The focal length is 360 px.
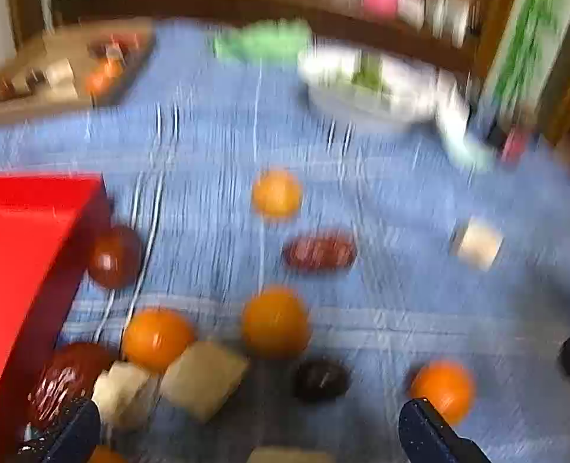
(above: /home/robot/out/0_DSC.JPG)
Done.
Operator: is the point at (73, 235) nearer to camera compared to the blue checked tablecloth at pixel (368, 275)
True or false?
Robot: True
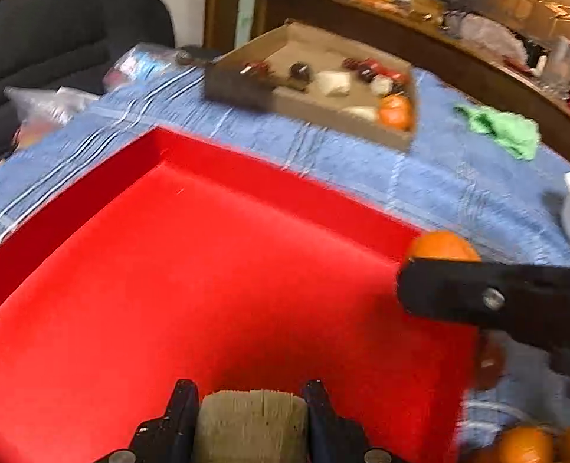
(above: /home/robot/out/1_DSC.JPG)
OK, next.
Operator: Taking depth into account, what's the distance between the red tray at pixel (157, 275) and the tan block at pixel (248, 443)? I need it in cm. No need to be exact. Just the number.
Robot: 13
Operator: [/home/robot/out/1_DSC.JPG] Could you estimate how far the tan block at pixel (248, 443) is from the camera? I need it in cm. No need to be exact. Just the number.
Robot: 8
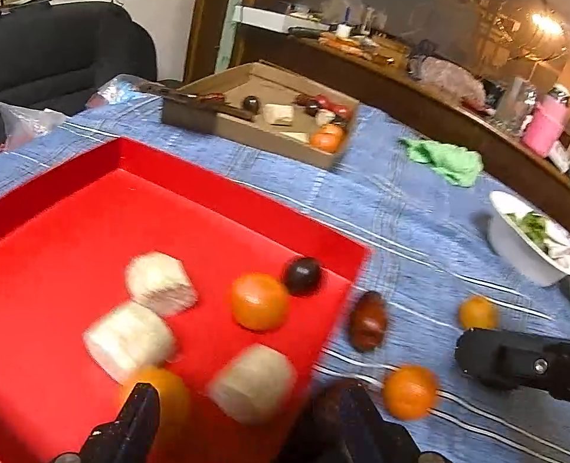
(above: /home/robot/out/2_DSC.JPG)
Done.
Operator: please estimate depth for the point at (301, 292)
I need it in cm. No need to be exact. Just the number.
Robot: 24
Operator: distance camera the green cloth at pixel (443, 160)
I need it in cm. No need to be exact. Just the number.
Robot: 55
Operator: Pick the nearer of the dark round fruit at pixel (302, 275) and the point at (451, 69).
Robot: dark round fruit at pixel (302, 275)
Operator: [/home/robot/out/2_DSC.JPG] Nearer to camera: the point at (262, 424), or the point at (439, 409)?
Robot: point at (262, 424)
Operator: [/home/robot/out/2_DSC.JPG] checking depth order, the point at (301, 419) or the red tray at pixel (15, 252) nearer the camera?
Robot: point at (301, 419)
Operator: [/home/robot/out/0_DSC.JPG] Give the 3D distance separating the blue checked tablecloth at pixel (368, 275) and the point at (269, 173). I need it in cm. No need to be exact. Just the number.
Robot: 9
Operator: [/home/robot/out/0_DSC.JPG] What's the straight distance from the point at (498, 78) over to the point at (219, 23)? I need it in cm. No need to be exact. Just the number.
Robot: 73
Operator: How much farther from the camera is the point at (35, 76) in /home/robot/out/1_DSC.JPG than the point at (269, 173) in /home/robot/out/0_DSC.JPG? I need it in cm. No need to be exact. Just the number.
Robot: 52
